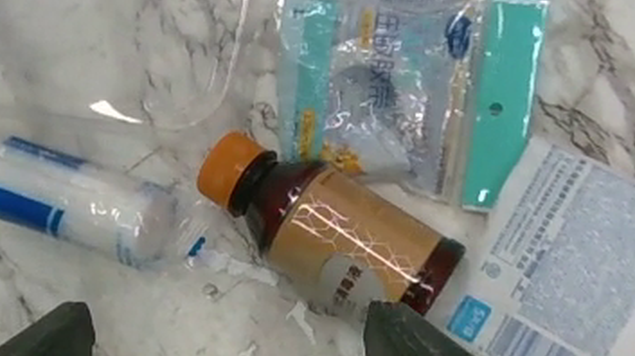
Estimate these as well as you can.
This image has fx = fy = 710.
With image x growing to the right, if the target is the orange cap at [227, 160] and the gripper is at the brown orange-capped bottle at [348, 245], is the error (target x minus gripper x) negative or positive?

negative

If the photo were cut vertically halfway between the orange cap at [227, 160] and the brown orange-capped bottle at [348, 245], would the brown orange-capped bottle at [348, 245] be on the right or left piece?

right

